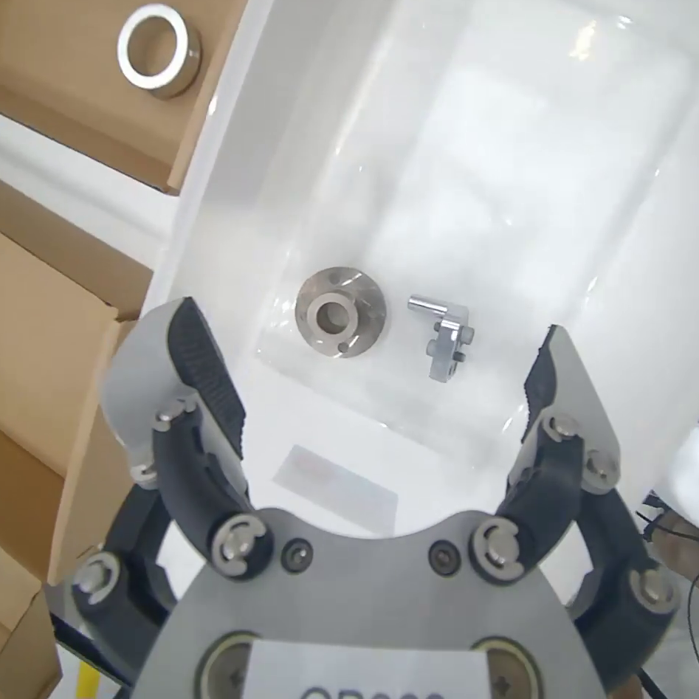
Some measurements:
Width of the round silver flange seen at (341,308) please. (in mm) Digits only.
54
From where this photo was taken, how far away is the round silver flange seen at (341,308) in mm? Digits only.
202
